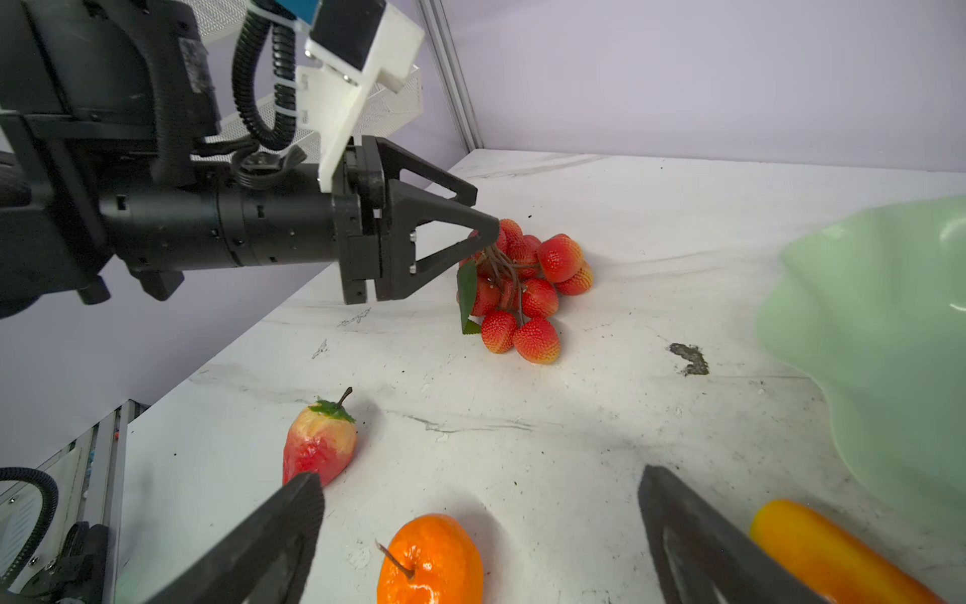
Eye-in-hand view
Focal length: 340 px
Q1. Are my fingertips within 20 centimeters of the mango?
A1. Yes.

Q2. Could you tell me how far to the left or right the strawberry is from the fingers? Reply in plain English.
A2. Measured sideways from the fingers, the position of the strawberry is 12.3 centimeters to the left.

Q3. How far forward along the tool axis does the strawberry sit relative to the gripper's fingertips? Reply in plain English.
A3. To be level with the strawberry, the gripper must still advance 12.7 centimeters.

